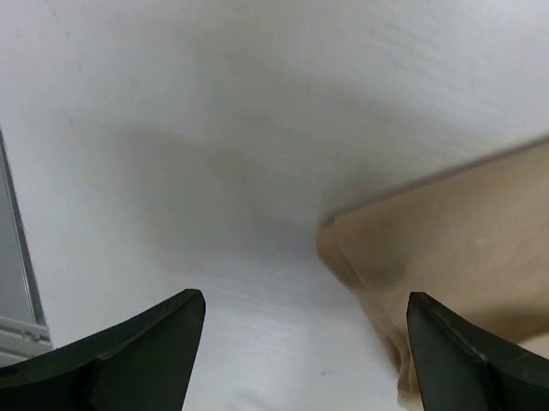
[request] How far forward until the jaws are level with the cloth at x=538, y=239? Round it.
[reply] 2 cm
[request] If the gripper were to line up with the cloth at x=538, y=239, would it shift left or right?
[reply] Right
